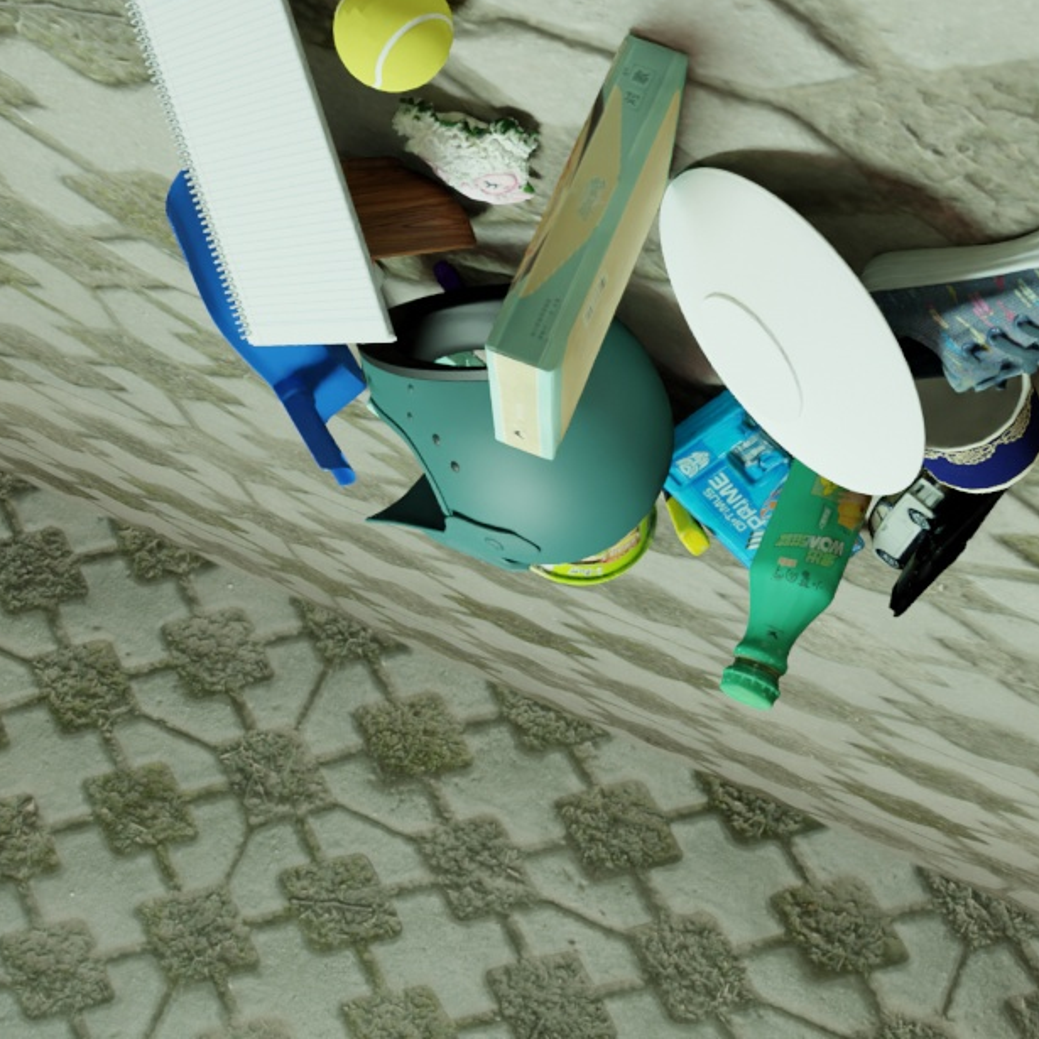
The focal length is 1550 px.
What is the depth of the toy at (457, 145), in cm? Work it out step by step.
Endpoints: (392, 125), (540, 146)
True size ≈ 9.5 cm
Size in the image = √((540 − 392)² + (146 − 125)²) = 149 px
Distance from the camera = focal length × true size ÷ size in the image = 1550 × 9.5 ÷ 149 = 98.8 cm
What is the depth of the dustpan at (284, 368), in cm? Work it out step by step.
Endpoints: (169, 221), (352, 470)
True size ≈ 25.1 cm
Size in the image = √((352 − 169)² + (470 − 221)²) = 309 px
Distance from the camera = focal length × true size ÷ size in the image = 1550 × 25.1 ÷ 309 = 125.9 cm
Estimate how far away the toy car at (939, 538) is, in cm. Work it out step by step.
Endpoints: (1007, 489), (890, 610)
True size ≈ 12.8 cm
Size in the image = √((1007 − 890)² + (610 − 489)²) = 168 px
Distance from the camera = focal length × true size ÷ size in the image = 1550 × 12.8 ÷ 168 = 118.1 cm
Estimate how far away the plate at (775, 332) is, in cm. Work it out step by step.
Endpoints: (677, 175), (908, 486)
True size ≈ 23.2 cm
Size in the image = √((908 − 677)² + (486 − 175)²) = 387 px
Distance from the camera = focal length × true size ÷ size in the image = 1550 × 23.2 ÷ 387 = 92.9 cm
